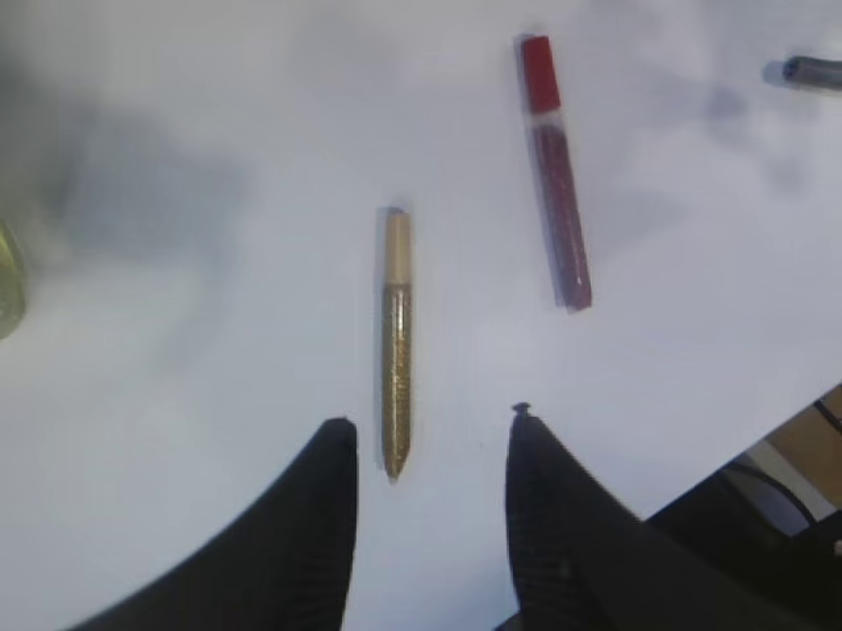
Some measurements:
Q1. If detections are sorted by top-left-origin y in descending order, which comes first, the gold pen located at 396,339 or the red pen located at 553,184?
A1. the gold pen

Q2. A puck slides from the red pen located at 553,184 horizontally toward the right border of the image. Will it go over the image's central vertical line?
A2. no

Q3. Suppose I flip the picture like a mirror. Where does the red pen located at 553,184 land relative to the gold pen located at 396,339: left or right?
A3. left

